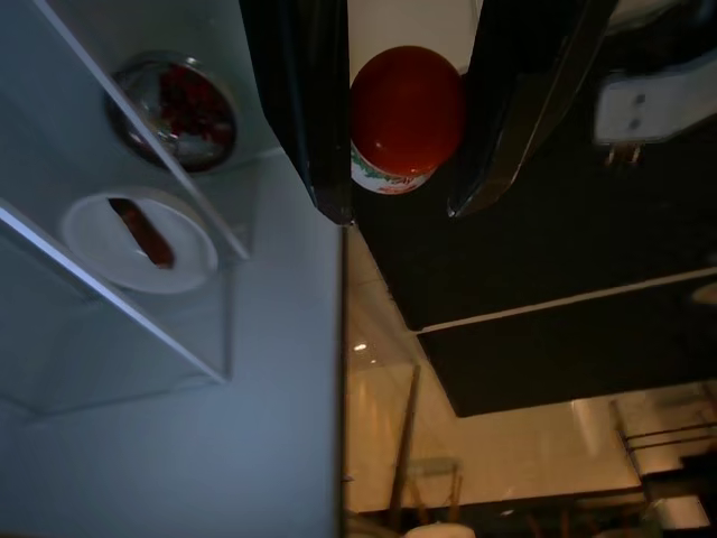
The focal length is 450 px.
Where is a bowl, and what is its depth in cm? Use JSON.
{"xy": [174, 99], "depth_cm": 55.3}
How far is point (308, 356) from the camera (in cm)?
48.4
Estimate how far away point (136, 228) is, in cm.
49.5
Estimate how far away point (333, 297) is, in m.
0.516
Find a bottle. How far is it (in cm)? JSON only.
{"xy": [404, 113], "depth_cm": 8.1}
